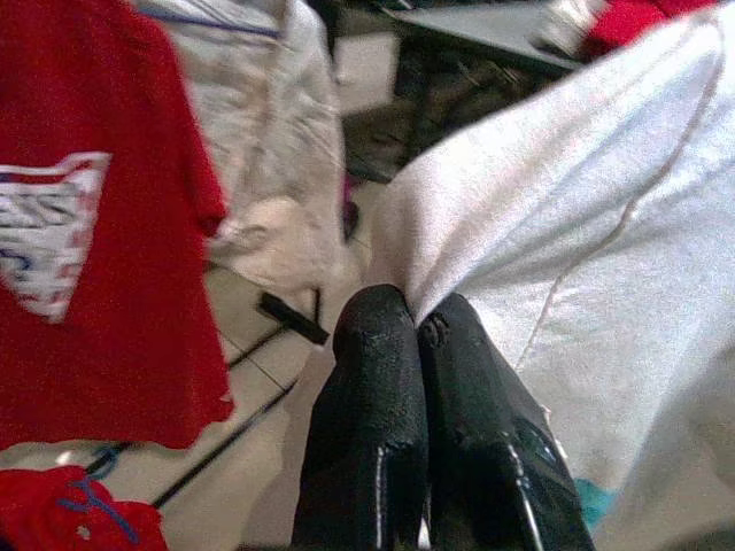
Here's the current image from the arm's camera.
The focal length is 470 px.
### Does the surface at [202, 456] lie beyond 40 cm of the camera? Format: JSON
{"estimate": true}

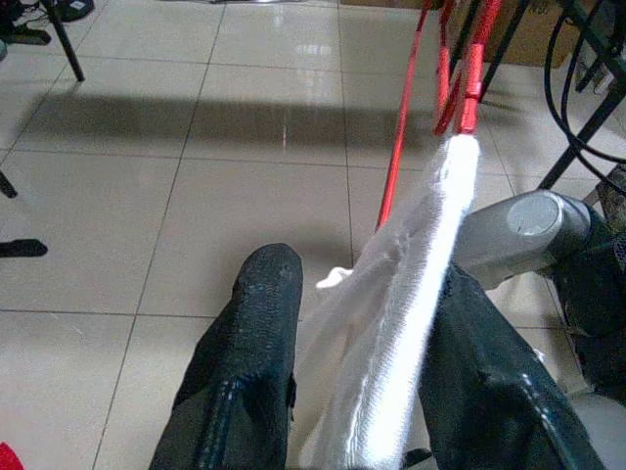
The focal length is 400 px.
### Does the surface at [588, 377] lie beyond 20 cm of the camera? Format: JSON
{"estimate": true}

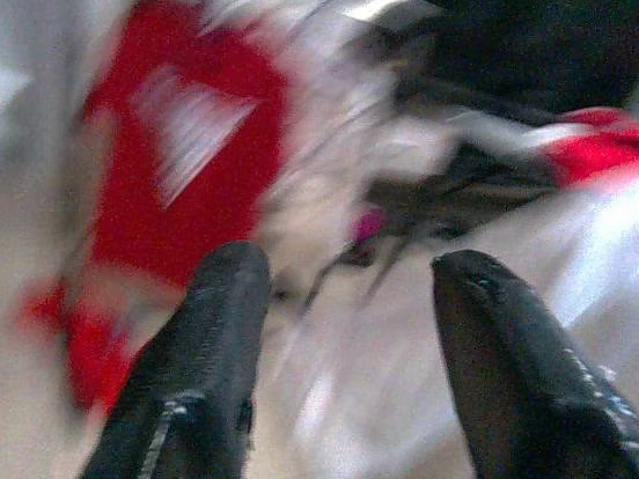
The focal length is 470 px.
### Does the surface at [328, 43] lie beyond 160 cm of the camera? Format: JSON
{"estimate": false}

